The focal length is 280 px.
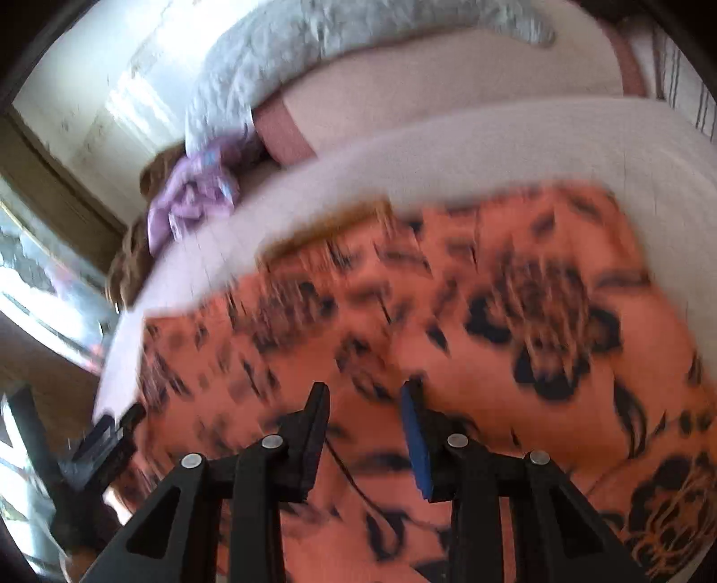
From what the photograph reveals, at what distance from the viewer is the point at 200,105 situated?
0.306 meters

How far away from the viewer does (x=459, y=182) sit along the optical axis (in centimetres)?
23.7

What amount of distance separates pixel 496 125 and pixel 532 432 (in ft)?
1.201

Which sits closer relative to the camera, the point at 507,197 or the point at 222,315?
the point at 507,197

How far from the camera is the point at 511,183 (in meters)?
0.211

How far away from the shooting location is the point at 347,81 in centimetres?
31.9

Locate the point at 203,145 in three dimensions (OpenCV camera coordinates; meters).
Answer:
(-0.293, -0.310, 0.368)

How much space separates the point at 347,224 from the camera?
8.65 inches

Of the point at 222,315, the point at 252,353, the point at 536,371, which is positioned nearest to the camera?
the point at 536,371

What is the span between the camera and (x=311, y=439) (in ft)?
0.266

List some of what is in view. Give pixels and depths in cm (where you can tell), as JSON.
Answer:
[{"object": "pink pillow", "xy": [282, 130], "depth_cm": 40.0}, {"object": "grey fluffy blanket", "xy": [278, 58]}]

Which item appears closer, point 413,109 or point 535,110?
point 535,110

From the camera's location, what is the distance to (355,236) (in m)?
0.212

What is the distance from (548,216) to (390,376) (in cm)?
14.5

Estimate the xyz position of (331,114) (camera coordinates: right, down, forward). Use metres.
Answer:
(-0.054, -0.338, 0.370)

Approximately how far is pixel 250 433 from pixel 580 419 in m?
0.184

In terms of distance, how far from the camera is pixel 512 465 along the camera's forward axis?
0.211 ft

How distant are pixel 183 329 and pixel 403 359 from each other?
241 mm
